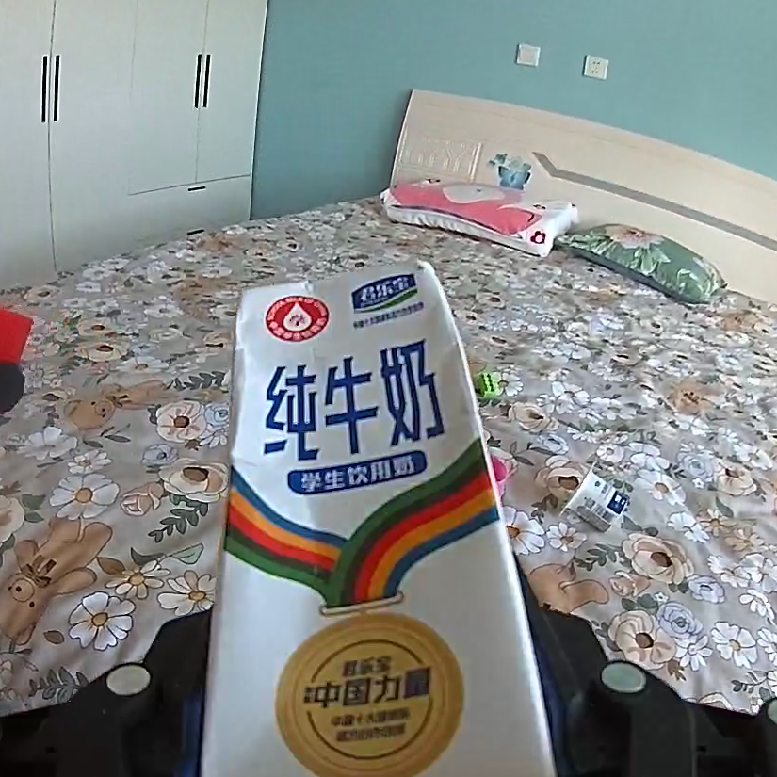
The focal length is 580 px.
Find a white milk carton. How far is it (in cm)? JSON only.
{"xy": [377, 720], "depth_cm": 7.2}
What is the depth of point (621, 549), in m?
0.618
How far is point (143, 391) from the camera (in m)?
0.783
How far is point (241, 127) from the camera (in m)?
2.583
